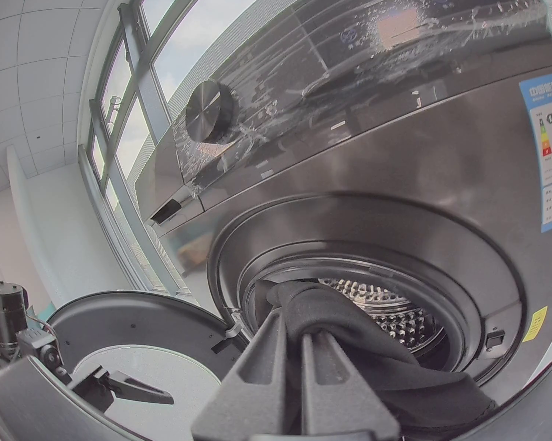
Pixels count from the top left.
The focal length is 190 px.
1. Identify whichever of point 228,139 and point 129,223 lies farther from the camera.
Point 129,223 is the farther one.
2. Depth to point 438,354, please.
Close to 19.3 cm.
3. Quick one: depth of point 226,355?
It's about 30.2 cm away.
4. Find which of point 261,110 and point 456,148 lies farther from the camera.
Point 261,110 is more distant.
